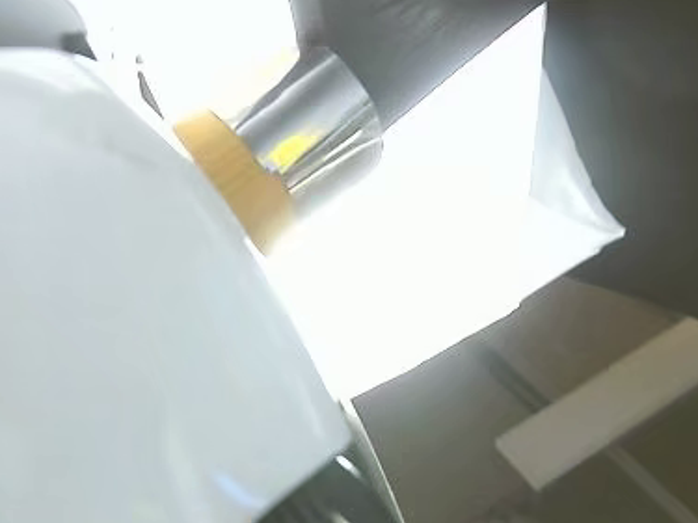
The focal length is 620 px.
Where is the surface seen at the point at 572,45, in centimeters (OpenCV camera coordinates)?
(21.7, -21.1, 64.6)

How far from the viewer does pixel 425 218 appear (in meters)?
0.680

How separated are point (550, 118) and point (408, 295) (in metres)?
0.245

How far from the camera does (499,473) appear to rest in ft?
7.063

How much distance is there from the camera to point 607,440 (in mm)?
2092

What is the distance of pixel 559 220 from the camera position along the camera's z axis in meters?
0.761

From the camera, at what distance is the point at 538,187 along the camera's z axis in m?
0.728

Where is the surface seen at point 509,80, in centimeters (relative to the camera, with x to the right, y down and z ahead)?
(14.9, -17.0, 61.9)

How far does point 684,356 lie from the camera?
7.260ft

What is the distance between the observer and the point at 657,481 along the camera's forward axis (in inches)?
84.42

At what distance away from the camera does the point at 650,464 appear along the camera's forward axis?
2157mm

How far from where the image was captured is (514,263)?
0.769 metres

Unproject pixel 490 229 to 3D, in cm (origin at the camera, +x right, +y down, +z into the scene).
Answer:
(15.7, -3.4, 72.8)
